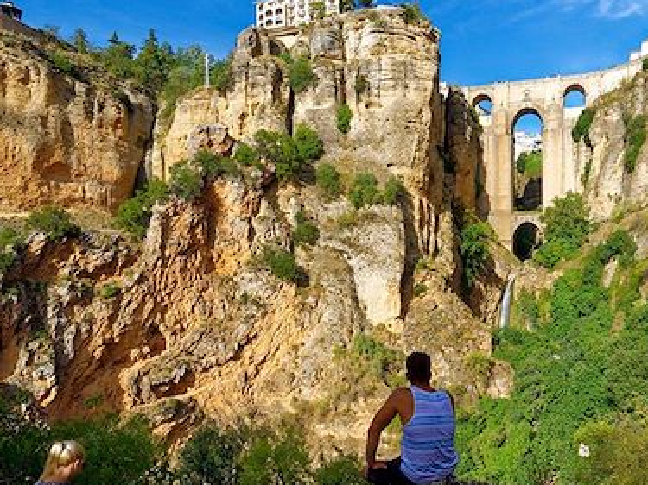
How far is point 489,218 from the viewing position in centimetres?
3594

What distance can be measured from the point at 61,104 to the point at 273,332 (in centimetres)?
1428

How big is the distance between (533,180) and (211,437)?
33819 millimetres

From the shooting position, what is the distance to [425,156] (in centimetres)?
2596

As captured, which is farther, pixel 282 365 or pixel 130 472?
pixel 282 365

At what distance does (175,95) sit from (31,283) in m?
13.9

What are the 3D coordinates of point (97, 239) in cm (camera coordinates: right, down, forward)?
(-842, -14, 2265)

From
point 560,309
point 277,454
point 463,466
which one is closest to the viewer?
point 277,454

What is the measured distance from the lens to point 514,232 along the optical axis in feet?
118

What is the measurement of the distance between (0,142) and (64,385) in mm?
11025

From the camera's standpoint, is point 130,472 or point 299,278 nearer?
point 130,472

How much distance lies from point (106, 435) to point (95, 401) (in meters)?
11.4

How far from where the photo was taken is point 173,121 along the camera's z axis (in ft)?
97.7

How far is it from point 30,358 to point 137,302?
12.6ft

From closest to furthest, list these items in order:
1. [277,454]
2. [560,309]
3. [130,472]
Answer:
[130,472] < [277,454] < [560,309]

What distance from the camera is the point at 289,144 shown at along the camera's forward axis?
25.7 meters

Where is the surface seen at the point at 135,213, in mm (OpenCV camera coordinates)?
(-7501, -1233, 24095)

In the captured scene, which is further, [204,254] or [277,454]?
[204,254]

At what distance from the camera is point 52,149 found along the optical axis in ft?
85.8

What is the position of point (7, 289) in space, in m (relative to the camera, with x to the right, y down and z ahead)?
(-10.13, 1.54, 19.93)

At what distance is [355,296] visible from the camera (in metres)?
23.8

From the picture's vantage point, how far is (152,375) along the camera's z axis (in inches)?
874

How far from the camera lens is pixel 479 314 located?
28270mm
